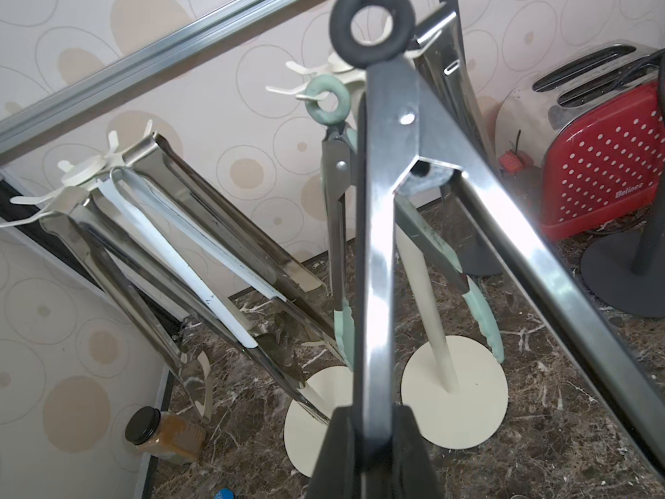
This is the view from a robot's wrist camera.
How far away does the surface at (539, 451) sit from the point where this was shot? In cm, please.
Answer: 34.9
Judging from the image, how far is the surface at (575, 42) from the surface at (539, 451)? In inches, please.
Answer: 25.4
